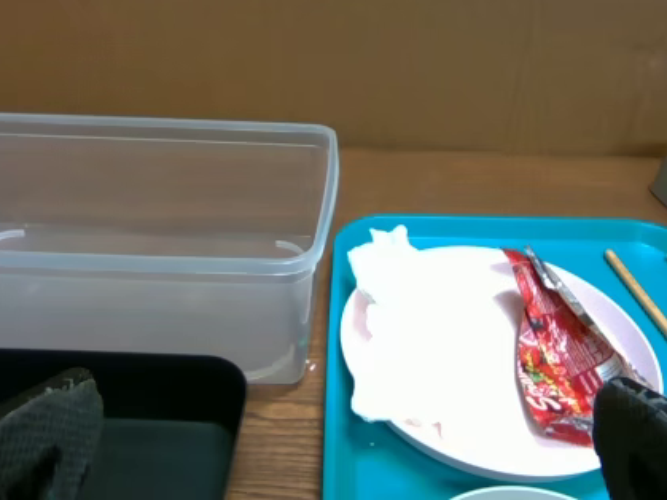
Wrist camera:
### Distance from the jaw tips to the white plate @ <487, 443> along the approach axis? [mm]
116 millimeters.

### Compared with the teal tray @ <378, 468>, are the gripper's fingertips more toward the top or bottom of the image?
Top.

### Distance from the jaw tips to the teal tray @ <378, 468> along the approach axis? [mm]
106 millimeters.

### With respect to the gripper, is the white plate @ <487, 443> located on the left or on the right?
Right.

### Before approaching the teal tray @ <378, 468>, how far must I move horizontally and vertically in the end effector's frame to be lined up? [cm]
1.4 centimeters right, then 15.6 centimeters down.

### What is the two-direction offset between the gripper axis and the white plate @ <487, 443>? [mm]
71 millimeters right, then 151 millimeters down.

